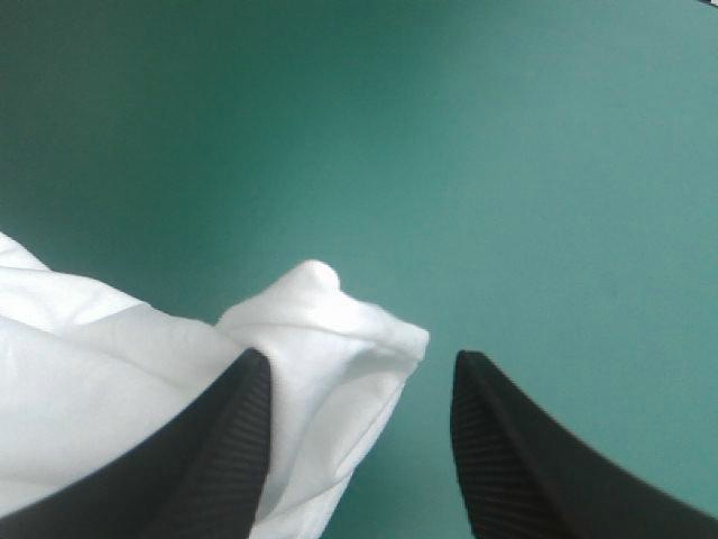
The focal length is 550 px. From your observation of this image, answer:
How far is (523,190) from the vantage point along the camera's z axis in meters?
0.27

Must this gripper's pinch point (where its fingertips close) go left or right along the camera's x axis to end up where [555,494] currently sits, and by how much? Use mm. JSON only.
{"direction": "right", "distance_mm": 23}

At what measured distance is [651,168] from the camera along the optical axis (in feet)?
0.91

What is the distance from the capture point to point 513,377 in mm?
238

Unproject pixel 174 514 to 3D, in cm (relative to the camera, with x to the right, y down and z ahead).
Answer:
(-2.1, 3.1, 6.3)

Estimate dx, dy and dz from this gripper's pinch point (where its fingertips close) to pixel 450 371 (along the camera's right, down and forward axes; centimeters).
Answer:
(3.8, 2.2, 11.4)

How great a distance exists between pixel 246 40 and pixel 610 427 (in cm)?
24.5

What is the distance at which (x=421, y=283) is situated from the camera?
0.25 meters

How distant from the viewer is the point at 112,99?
0.26 metres

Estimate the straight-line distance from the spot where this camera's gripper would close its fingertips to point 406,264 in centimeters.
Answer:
13.2

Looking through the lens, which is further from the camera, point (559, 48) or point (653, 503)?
point (559, 48)

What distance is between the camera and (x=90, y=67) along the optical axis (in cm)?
26.8

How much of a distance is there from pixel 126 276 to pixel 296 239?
2.92 inches

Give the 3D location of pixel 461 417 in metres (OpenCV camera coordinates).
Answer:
(0.021, 0.035, 0.111)

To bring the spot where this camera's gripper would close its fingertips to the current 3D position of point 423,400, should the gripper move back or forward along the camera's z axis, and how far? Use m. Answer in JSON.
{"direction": "forward", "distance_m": 0.110}

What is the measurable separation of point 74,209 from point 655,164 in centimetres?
27.5

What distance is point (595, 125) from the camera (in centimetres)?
28.2

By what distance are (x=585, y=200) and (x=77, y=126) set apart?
0.790 ft

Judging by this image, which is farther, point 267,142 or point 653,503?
point 267,142

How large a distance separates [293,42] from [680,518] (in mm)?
265

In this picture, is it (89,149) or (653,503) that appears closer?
(653,503)

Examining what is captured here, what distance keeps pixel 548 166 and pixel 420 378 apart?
122 mm

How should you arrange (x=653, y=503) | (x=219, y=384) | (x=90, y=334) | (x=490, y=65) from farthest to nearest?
(x=490, y=65), (x=90, y=334), (x=219, y=384), (x=653, y=503)

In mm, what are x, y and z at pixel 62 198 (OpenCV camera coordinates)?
(-131, -20, 247)

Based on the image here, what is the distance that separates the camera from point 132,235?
0.802 feet

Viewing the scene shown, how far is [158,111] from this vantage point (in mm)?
264

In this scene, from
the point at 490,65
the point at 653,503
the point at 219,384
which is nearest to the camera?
the point at 653,503
